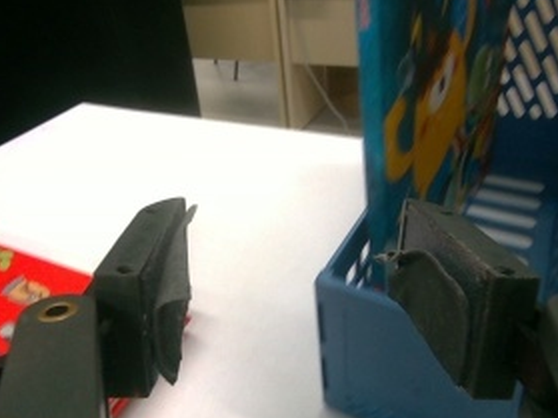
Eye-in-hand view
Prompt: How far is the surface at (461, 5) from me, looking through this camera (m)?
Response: 0.21 metres

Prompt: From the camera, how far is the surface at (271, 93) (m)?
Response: 2.36 metres

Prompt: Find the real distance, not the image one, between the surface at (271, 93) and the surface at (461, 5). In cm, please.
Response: 222 centimetres

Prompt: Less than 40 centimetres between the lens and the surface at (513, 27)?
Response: Yes

